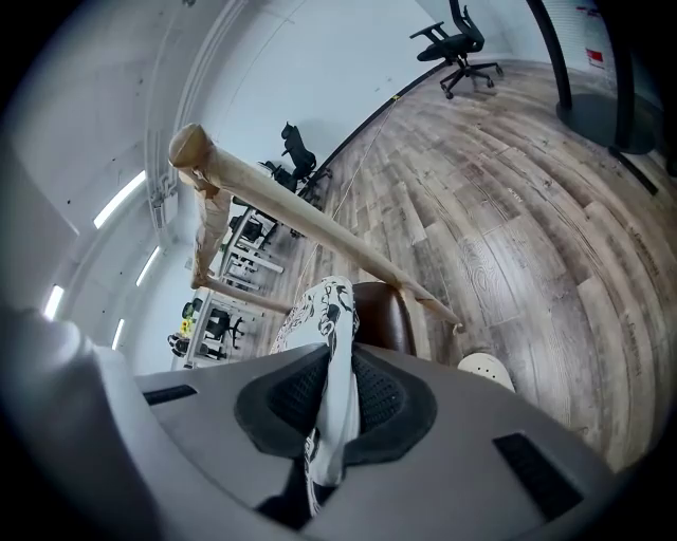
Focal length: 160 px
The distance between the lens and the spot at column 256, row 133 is 2.203 meters.
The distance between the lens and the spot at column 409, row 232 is 0.748 meters.
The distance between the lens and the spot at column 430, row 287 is 0.566 meters.
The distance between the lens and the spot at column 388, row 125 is 1.534 meters.
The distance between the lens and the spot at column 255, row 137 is 2.263 meters.
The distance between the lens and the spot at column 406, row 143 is 1.086 meters.
